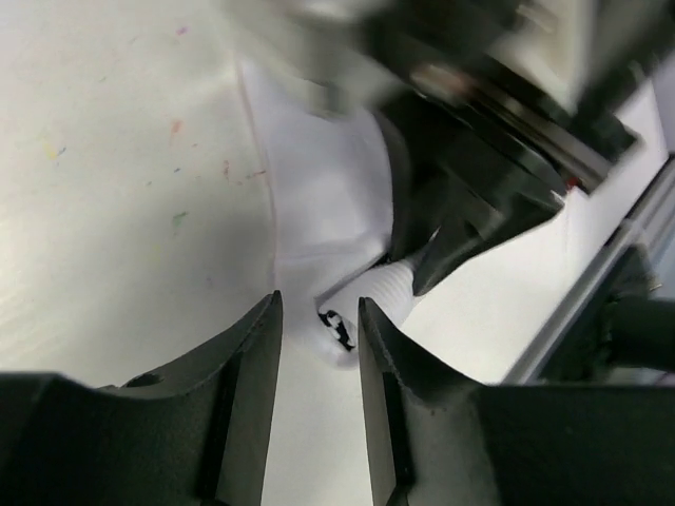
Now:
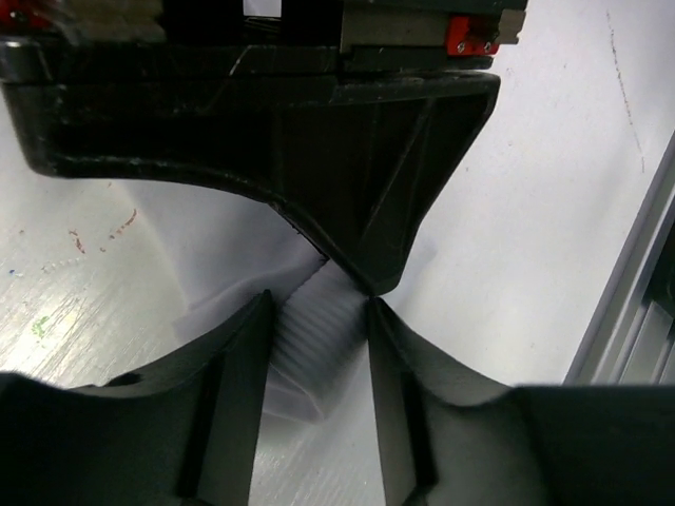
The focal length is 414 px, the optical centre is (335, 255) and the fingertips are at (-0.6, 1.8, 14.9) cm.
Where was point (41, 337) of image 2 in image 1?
[176, 226]
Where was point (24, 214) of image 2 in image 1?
[201, 134]
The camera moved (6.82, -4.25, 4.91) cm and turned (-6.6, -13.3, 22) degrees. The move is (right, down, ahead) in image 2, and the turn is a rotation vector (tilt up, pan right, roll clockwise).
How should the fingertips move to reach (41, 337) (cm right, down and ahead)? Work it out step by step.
Same point in image 1: (176, 226)
Lens distortion: small
With the camera's turn undone = (176, 226) rotated by (6.6, 13.3, -22) degrees = (268, 223)
Parallax in x = 268 − 41 = 227 px
Pixels from centre = 268 − 335 = -67 px
Depth = (focal length × move right − pixels from centre × move ahead) ÷ parallax = (414 × 6.82 − (-67) × 4.91) ÷ 227 = (2823.48 − (-328.97)) ÷ 227 = 3152.45 ÷ 227 = 13.9 cm
Right of the camera = (x − centre x) × depth ÷ focal length = (41 − 335) × 13.9 ÷ 414 = -9.9 cm
Down from the camera = (y − centre y) × depth ÷ focal length = (337 − 255) × 13.9 ÷ 414 = 2.8 cm
Offset = (right, down, depth) − fingertips = (-9.9, 2.8, 13.9) − (-0.6, 1.8, 14.9) = (-9.3, 1.0, -1.0) cm
Would closing now pinch that exact spot? no
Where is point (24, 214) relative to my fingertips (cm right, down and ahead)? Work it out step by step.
Same point in image 1: (201, 134)
Lens distortion: small
With the camera's turn undone = (201, 134) rotated by (6.6, 13.3, -22) degrees = (254, 131)
Parallax in x = 254 − 24 = 230 px
Pixels from centre = 254 − 335 = -81 px
Depth = (focal length × move right − pixels from centre × move ahead) ÷ parallax = (414 × 6.82 − (-81) × 4.91) ÷ 230 = (2823.48 − (-397.71)) ÷ 230 = 3221.19 ÷ 230 = 14.0 cm
Right of the camera ≈ -10.7 cm
Down from the camera ≈ -1.4 cm
Offset = (right, down, depth) − fingertips = (-10.7, -1.4, 14.0) − (-0.6, 1.8, 14.9) = (-10.1, -3.2, -0.9) cm
Would closing now pinch that exact spot? no
